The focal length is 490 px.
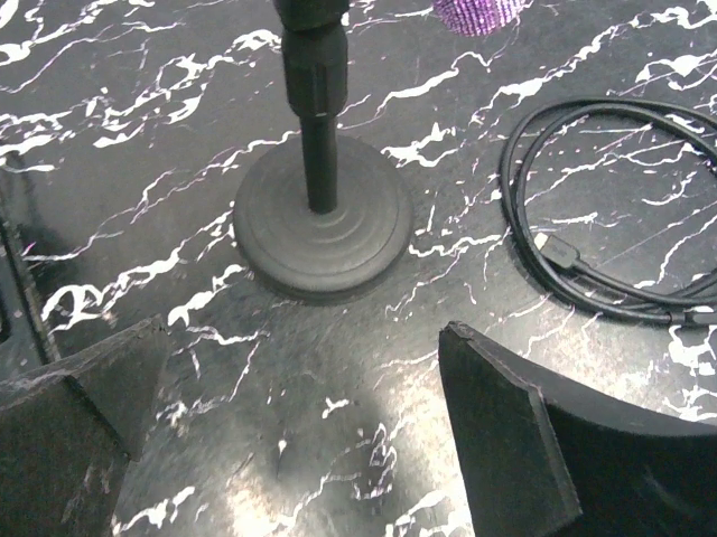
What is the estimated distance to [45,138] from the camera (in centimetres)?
32.5

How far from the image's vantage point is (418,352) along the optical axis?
0.277 m

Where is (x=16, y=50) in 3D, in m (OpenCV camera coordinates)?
(-0.261, -0.167, 0.351)

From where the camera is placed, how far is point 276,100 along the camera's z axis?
1.100 ft

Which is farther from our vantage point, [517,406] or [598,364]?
[598,364]

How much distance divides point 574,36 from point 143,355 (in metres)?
0.360

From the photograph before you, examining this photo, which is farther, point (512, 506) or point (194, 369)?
point (194, 369)

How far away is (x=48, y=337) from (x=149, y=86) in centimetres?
18.6

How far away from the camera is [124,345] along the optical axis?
114 millimetres

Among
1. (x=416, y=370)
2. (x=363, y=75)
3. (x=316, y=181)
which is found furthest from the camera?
(x=363, y=75)

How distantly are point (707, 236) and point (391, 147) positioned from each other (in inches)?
7.74

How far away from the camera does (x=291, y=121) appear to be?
0.329 meters

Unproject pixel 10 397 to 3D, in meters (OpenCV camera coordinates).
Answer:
(-0.060, 0.022, 0.079)

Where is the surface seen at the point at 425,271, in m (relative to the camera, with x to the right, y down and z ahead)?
(0.039, 0.002, 0.293)

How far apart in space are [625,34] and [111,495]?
0.408m

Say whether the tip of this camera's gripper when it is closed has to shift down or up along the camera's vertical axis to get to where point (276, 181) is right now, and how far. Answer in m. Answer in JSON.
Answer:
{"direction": "up", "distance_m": 0.072}

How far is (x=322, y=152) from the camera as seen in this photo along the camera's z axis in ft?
0.743

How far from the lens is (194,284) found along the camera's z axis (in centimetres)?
29.0

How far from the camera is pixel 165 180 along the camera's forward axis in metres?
0.314

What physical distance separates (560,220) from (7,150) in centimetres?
37.3

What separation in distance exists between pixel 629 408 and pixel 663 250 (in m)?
0.256

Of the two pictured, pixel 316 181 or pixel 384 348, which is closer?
pixel 316 181

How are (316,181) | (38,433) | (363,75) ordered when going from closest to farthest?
(38,433)
(316,181)
(363,75)

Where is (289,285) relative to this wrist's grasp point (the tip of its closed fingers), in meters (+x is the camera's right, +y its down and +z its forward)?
(-0.022, -0.009, 0.132)

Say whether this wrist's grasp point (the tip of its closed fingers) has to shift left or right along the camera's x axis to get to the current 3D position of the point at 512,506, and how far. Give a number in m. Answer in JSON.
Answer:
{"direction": "right", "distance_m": 0.048}

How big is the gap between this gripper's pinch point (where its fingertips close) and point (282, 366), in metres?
0.133

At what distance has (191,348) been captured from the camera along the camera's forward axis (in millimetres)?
277
